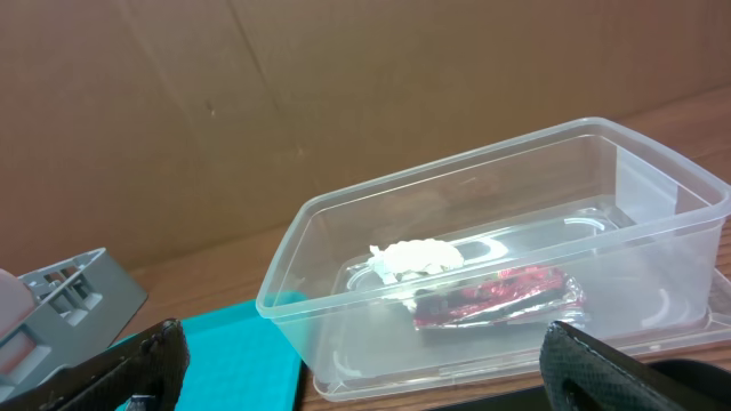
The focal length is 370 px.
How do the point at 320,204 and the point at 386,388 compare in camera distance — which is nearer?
the point at 386,388

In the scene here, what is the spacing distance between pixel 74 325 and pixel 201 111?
0.346m

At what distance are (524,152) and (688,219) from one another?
0.589ft

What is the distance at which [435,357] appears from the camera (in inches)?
11.45

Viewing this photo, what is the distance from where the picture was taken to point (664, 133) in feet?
1.593

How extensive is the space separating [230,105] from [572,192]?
490mm

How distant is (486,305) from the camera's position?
0.255 meters

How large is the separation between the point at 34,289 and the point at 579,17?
926 mm

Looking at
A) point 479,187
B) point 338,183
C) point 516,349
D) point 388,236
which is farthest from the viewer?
point 338,183

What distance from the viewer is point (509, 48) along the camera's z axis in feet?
1.719

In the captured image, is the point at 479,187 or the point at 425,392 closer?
the point at 425,392

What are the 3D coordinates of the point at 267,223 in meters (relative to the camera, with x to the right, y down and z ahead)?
(-0.172, 0.035, 0.675)

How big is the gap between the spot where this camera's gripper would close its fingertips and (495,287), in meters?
0.176

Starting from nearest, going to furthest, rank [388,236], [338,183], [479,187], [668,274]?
[668,274] < [479,187] < [388,236] < [338,183]

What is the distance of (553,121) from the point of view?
571 millimetres

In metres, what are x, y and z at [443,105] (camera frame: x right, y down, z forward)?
(0.125, -0.151, 0.566)

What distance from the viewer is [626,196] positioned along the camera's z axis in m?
0.328

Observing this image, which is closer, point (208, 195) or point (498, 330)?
point (498, 330)

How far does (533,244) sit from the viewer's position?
38.1 cm

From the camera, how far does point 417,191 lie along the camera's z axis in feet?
1.340

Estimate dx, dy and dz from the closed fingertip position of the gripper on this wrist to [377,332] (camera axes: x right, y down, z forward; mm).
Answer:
(12, 61, 181)

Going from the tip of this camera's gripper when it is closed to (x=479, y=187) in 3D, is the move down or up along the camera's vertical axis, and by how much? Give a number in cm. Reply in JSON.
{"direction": "up", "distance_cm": 5.2}

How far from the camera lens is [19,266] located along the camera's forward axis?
0.748 meters

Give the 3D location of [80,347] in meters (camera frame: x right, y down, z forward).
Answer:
(-0.365, 0.186, 0.476)

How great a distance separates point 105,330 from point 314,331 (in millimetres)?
410

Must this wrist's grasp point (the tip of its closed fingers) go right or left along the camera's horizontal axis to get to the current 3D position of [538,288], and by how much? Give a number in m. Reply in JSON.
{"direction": "right", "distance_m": 0.117}

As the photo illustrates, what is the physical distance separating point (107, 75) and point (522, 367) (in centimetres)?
66.8
